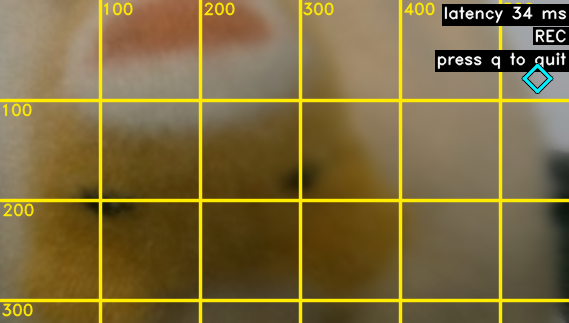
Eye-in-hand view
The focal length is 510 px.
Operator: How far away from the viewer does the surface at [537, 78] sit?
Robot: Roughly 12.9 cm.
